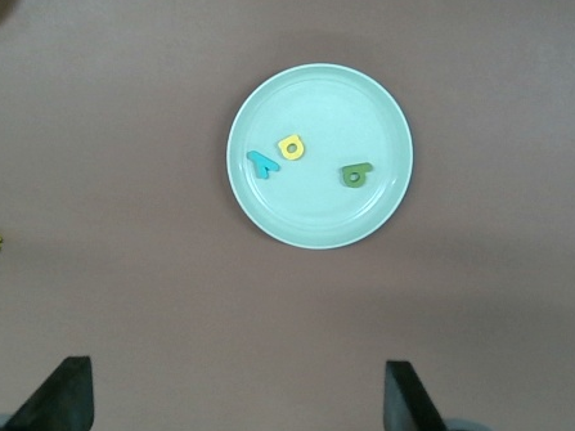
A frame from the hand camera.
Pointing the fingers straight at the blue plate at pixel (319, 146) calls for a shift of 6.3 centimeters to the right and 6.3 centimeters up.
The blue plate at pixel (319, 146) lies ahead of the gripper tips, along the gripper axis, by 39.5 centimeters.
